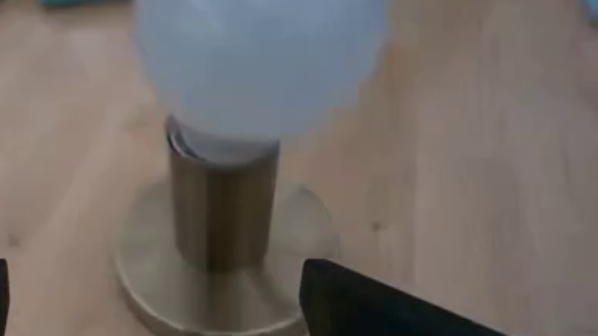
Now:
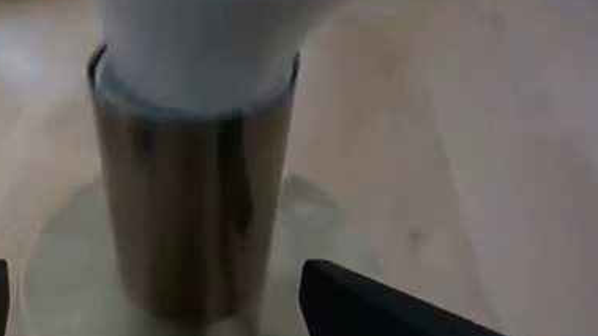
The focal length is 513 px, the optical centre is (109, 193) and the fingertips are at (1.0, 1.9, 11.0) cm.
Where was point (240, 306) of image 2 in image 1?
[249, 264]
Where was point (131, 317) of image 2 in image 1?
[182, 268]
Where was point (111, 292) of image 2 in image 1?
[172, 251]
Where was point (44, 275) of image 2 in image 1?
[129, 240]
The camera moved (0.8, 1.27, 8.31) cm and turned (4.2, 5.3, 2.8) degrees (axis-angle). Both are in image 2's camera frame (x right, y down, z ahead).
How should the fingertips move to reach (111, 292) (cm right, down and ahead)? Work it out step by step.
Same point in image 1: (172, 251)
Lens distortion: small, but there's too little parallax to triangulate reliably
Depth ≈ 13.7 cm
Right of the camera = (x - centre x) × depth / focal length = (111 - 109) × 13.7 / 513 = 0.1 cm
Down from the camera = (y - centre y) × depth / focal length = (292 - 193) × 13.7 / 513 = 2.6 cm
From the fingertips = (right, down, depth) - fingertips = (0.1, 2.6, 13.7) - (1.0, 1.9, 11.0) = (-0.9, 0.7, 2.7) cm
Would the fingertips close on that exact spot? no
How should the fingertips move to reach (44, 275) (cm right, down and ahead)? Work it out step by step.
Same point in image 1: (129, 240)
Lens distortion: small
Corrected for the turn = (129, 240) rotated by (-4.2, -5.3, -2.8) degrees = (85, 278)
Parallax in x = 85 - 44 = 41 px
Pixels from centre = 85 - 109 = -24 px
Depth = (focal length × move right - pixels from centre × move ahead) / parallax = (513 × 0.8 - (-24) × 8.31) / 41 = (410.4 - (-199.44)) / 41 = 609.84 / 41 = 14.9 cm
Right of the camera = (x - centre x) × depth / focal length = (44 - 109) × 14.9 / 513 = -1.9 cm
Down from the camera = (y - centre y) × depth / focal length = (275 - 193) × 14.9 / 513 = 2.4 cm
From the fingertips = (right, down, depth) - fingertips = (-1.9, 2.4, 14.9) - (1.0, 1.9, 11.0) = (-2.9, 0.5, 3.9) cm
Would the fingertips close on that exact spot? no
